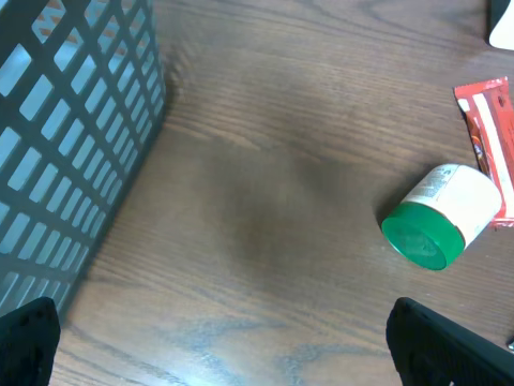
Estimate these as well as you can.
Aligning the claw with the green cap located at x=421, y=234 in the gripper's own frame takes 0.175m to the right and 0.091m down.
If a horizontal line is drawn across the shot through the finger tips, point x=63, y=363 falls below it.
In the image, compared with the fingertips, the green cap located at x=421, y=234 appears higher.
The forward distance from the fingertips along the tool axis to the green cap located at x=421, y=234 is 0.183m.
